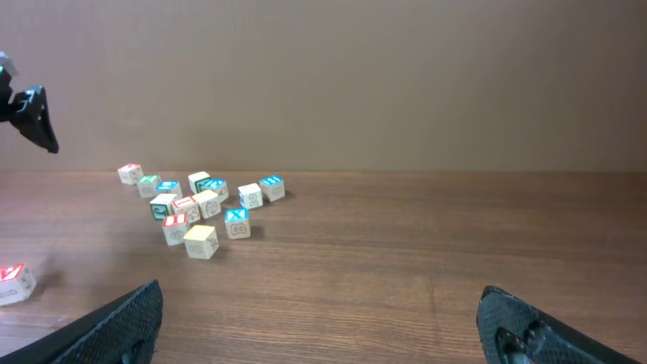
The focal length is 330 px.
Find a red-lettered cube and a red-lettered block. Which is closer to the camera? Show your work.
Red-lettered cube: pixel (176, 221), depth ~ 43.9 cm
Red-lettered block: pixel (16, 278), depth ~ 34.9 cm
Comparison: 34.9 < 43.9
Closer to the camera: red-lettered block
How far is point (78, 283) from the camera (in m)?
0.375
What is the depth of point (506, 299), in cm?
8.2
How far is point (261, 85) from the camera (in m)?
0.579
